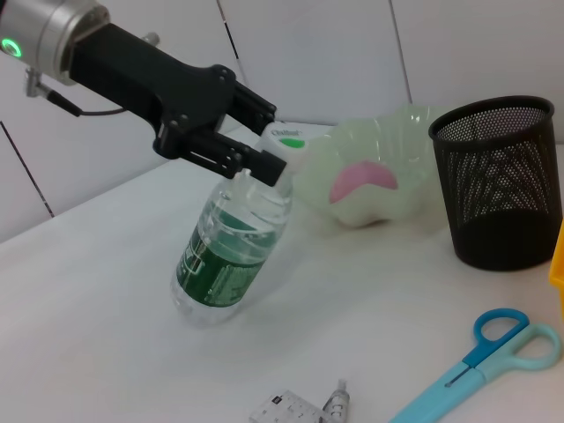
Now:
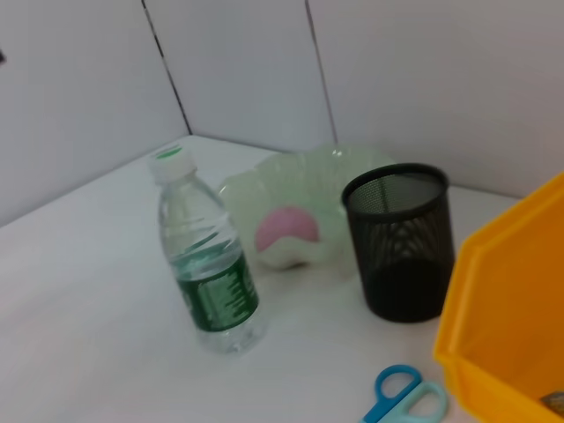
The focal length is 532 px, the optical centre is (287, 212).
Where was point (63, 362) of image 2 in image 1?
[136, 318]
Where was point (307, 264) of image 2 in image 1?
[385, 221]
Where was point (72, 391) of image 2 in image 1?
[146, 344]
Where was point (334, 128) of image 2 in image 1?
[409, 92]
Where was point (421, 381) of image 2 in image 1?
[529, 323]
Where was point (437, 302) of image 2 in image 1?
[541, 246]
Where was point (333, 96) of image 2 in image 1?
[409, 56]
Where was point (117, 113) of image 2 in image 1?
hidden
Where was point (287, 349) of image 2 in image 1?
[369, 299]
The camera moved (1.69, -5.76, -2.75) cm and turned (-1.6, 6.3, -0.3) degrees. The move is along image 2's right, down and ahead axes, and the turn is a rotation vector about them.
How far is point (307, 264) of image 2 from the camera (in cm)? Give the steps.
Match in image 1: (385, 221)
Lens distortion: small
With the camera's turn undone = (385, 221) rotated by (1.6, -6.3, 0.3) degrees = (325, 206)
Shift in y = 206 - 264 = -58 px
Pixels from centre = 206 - 212 = -6 px
Depth = (focal length × move down - pixels from centre × move ahead) / shift = (532 × (-5.76) - (-6) × (-2.75)) / (-58) = (-3064.32 - 16.5) / (-58) = -3080.82 / (-58) = 53.1 cm
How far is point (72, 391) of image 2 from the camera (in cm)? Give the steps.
Match in image 1: (146, 344)
Lens distortion: small
With the camera's turn undone = (146, 344) rotated by (1.6, -6.3, 0.3) degrees = (82, 332)
Shift in y = 332 - 391 = -59 px
Pixels from centre = 332 - 212 = 120 px
Depth = (focal length × move down - pixels from centre × move ahead) / shift = (532 × (-5.76) - 120 × (-2.75)) / (-59) = (-3064.32 - (-330)) / (-59) = -2734.32 / (-59) = 46.3 cm
